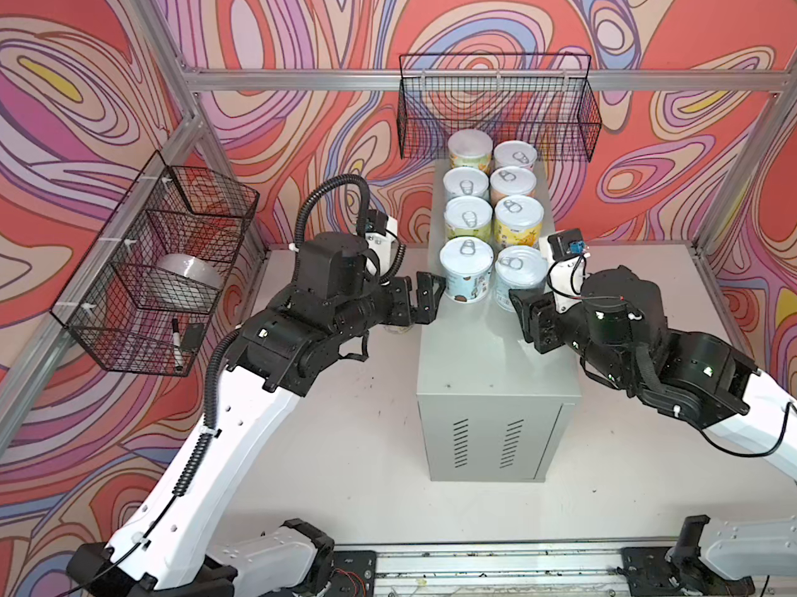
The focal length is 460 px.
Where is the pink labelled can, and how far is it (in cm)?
(507, 153), 81.1 cm
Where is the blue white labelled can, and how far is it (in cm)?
(459, 181), 76.0 cm
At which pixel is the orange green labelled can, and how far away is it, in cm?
(468, 148), 78.6 cm
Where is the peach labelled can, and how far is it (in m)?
(505, 181), 0.763 m
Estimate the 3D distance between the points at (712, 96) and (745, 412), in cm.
82.3
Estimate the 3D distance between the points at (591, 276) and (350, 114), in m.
0.747
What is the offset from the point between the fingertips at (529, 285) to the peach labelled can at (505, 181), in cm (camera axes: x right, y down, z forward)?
-2.2, -17.4, 12.0
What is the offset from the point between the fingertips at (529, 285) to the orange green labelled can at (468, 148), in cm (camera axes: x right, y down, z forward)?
-8.2, -23.5, 14.4
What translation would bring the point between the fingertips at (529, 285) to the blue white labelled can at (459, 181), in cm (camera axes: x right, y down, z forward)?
-9.8, -17.3, 11.8
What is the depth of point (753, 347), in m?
1.090
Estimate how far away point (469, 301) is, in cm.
66.7
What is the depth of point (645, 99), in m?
0.991
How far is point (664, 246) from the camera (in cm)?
127.9
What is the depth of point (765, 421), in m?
0.411
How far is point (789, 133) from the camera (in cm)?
96.1
